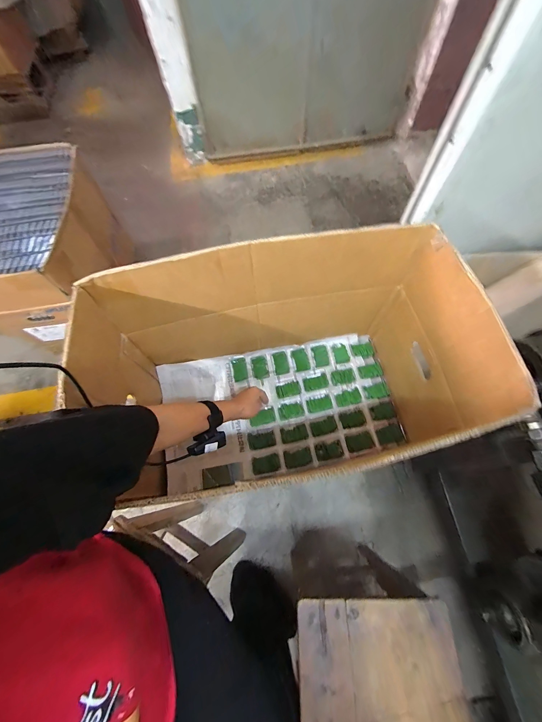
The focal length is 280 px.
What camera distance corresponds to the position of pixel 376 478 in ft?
3.057

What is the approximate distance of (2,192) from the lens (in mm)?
982

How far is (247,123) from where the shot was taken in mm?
1536

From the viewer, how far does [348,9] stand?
4.225ft

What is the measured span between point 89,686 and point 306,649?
0.396m

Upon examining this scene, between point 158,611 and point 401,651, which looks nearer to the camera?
point 158,611

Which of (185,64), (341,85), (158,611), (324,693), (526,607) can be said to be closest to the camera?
(158,611)

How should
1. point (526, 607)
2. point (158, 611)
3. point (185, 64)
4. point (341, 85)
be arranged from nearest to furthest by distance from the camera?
point (158, 611)
point (526, 607)
point (185, 64)
point (341, 85)

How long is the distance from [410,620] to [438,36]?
2.137 metres

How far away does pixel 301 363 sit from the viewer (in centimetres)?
75.7

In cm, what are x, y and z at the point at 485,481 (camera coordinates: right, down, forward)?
(61.6, 34.9, 77.8)

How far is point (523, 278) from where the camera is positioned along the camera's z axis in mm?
757

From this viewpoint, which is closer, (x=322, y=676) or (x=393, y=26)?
(x=322, y=676)

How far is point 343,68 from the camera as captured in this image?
1452 millimetres

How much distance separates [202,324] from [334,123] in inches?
66.60

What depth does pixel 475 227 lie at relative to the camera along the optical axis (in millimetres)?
703

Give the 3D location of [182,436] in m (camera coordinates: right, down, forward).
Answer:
(-0.141, 0.122, 0.442)

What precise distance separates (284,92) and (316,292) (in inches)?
61.91

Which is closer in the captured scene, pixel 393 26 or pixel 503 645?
pixel 503 645

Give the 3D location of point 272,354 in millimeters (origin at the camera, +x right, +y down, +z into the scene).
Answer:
(5, -17, 769)

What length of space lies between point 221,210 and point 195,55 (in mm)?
611

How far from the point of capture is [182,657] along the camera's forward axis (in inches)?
23.17

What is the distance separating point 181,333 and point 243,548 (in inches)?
29.79
